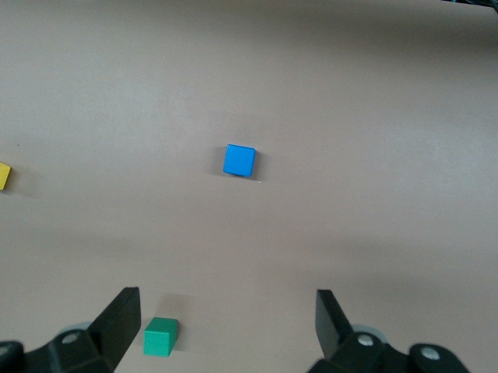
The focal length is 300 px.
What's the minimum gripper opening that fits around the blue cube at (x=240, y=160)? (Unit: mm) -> About 54 mm, judging by the image.
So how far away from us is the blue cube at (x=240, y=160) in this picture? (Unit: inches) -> I'd estimate 21.2 in.
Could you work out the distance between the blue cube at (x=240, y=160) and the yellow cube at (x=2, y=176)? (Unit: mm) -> 464 mm
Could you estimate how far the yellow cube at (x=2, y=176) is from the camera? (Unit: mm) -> Maybe 578 mm.
